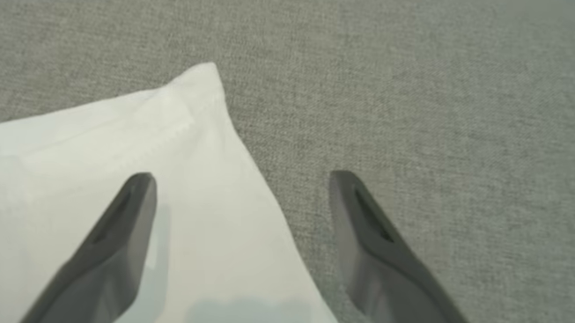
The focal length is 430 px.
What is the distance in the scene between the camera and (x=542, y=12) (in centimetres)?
20.6

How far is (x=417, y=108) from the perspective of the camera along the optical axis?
0.528 feet

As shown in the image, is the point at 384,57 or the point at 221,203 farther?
the point at 384,57

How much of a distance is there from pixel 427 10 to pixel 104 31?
0.431ft

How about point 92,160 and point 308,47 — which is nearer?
point 92,160

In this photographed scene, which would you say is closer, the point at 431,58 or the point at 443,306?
the point at 443,306

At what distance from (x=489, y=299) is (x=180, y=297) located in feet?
0.299

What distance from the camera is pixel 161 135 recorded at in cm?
13.4

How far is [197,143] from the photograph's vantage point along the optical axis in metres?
0.136

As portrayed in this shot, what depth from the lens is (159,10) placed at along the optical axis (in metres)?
0.157

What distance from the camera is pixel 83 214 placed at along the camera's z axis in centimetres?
12.0

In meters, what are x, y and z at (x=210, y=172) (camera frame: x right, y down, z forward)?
(-0.024, 0.004, 0.133)

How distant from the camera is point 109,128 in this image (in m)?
0.131

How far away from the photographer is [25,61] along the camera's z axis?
0.444 feet

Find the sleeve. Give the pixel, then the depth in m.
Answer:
(12, 211), 0.116 m

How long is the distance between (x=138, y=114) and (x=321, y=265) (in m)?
0.074

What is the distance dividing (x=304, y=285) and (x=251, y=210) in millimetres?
26

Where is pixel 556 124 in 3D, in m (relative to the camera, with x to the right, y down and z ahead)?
(0.098, -0.014, 0.173)
